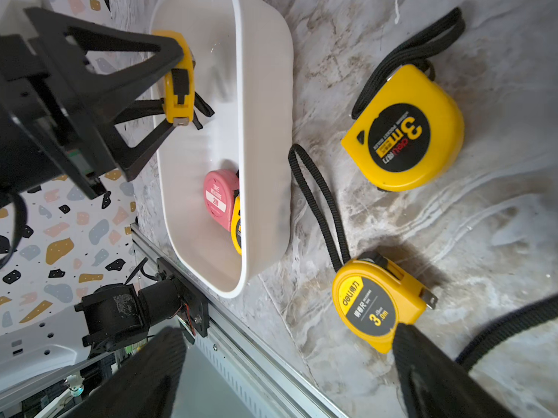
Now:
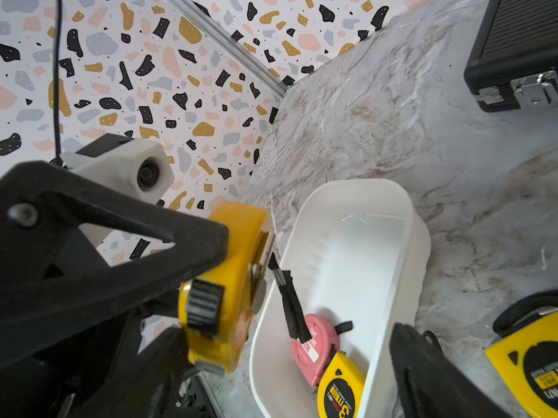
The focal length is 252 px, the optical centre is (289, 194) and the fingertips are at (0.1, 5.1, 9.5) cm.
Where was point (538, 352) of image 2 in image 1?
[379, 123]
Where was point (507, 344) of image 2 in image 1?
[357, 127]
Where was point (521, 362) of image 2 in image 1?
[366, 140]
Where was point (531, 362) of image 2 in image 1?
[374, 135]
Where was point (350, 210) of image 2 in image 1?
[211, 35]
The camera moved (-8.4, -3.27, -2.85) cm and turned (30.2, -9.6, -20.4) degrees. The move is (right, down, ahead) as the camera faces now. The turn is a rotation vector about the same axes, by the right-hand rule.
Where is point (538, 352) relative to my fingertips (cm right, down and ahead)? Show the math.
Same point in image 1: (379, 123)
Lens distortion: small
Corrected for the turn = (379, 123) rotated by (-30.2, 9.6, 20.4) degrees = (430, 305)
Disparity in x = 430 − 538 = -108 px
Pixels from centre = 430 − 289 = 141 px
Depth = (focal length × move right − pixels from centre × move ahead) ÷ disparity = (252 × (-8.4) − 141 × (-2.85)) ÷ (-108) = (-2116.8 − (-401.85)) ÷ (-108) = -1714.95 ÷ (-108) = 15.9 cm
Right of the camera ≈ 15.7 cm
Down from the camera ≈ 9.3 cm
Offset = (right, down, depth) − fingertips = (15.7, 9.3, 15.9) − (0.1, 5.1, 9.5) = (15.6, 4.2, 6.4) cm
Between the fingers? no
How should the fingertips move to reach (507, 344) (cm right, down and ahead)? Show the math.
Same point in image 1: (357, 127)
Lens distortion: small
Corrected for the turn = (357, 127) rotated by (-30.2, 9.6, 20.4) degrees = (404, 300)
Disparity in x = 404 − 507 = -103 px
Pixels from centre = 404 − 289 = 115 px
Depth = (focal length × move right − pixels from centre × move ahead) ÷ disparity = (252 × (-8.4) − 115 × (-2.85)) ÷ (-103) = (-2116.8 − (-327.75)) ÷ (-103) = -1789.05 ÷ (-103) = 17.4 cm
Right of the camera ≈ 15.1 cm
Down from the camera ≈ 9.7 cm
Offset = (right, down, depth) − fingertips = (15.1, 9.7, 17.4) − (0.1, 5.1, 9.5) = (15.0, 4.6, 7.9) cm
Between the fingers? no
